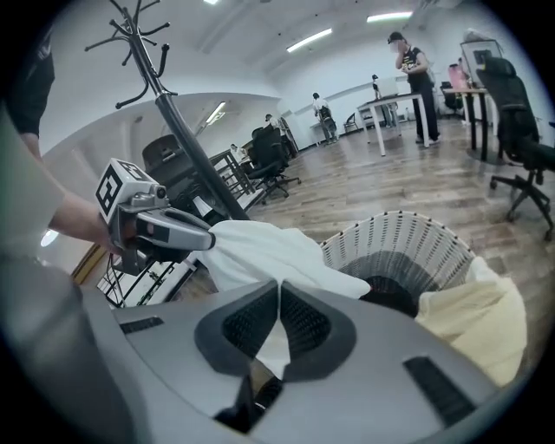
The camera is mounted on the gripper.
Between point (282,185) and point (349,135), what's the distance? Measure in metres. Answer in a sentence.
The distance separating point (282,185) and point (349,135) is roughly 3.27 m.

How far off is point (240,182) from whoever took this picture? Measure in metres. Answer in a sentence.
The depth of point (240,182) is 2.35 m.

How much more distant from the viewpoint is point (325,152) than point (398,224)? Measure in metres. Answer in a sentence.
From the camera, point (325,152) is more distant than point (398,224) by 2.61 m.

